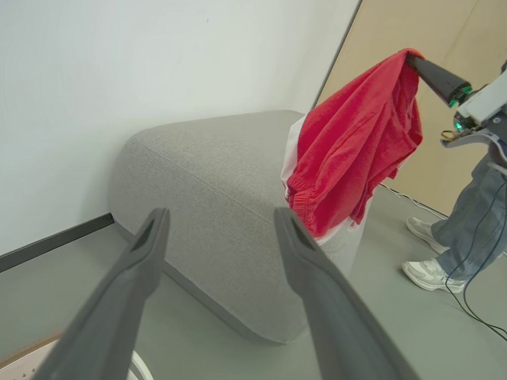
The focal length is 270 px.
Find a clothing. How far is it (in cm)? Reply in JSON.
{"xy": [361, 134], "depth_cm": 27.5}
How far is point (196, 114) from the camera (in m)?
0.835
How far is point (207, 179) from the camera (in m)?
0.500
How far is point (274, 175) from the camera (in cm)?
53.2
